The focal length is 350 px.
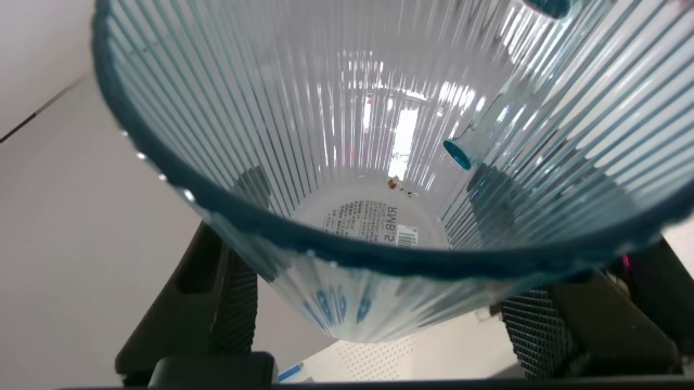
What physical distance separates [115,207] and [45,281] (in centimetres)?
14.5

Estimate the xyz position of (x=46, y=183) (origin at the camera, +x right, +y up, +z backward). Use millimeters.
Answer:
(-384, 13, -453)

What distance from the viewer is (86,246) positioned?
1.483 feet

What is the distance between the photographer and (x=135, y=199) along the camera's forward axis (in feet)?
1.45

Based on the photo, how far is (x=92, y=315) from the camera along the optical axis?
459 millimetres

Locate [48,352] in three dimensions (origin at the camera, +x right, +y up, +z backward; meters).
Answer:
(-0.396, -0.216, -0.471)

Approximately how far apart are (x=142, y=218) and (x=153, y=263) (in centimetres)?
6.0

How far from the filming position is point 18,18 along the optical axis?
354 millimetres

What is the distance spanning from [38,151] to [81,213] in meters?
0.10

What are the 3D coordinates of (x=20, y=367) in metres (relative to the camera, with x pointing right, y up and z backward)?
(-0.440, -0.240, -0.478)

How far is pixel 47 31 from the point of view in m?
0.37

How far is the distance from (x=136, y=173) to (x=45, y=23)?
178 millimetres

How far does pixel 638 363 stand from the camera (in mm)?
63

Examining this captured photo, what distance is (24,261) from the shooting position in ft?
1.52

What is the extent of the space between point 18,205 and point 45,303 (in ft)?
0.45

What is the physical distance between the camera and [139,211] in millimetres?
443

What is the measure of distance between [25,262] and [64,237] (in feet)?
0.22

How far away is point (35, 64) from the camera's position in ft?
1.30
